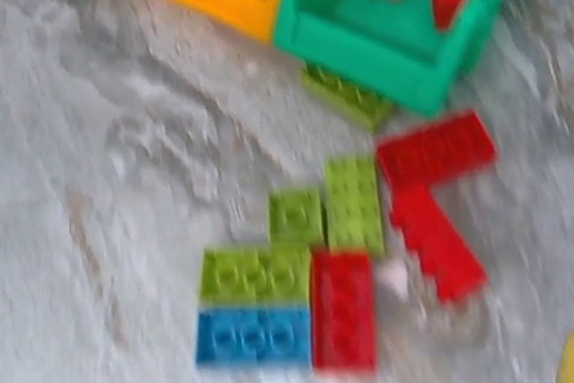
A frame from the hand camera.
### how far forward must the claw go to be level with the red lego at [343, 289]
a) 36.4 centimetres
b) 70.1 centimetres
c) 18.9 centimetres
c

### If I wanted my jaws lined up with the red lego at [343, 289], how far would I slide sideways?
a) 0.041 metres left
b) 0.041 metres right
b

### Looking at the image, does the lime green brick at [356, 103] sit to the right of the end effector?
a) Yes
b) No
a

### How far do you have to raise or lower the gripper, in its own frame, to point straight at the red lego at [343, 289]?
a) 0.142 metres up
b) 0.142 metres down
b

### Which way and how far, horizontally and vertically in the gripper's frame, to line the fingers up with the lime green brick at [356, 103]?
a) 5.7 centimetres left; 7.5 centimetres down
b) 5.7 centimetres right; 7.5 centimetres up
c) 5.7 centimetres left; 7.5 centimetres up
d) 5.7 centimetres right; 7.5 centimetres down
d

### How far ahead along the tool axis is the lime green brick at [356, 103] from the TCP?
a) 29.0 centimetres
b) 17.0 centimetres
a

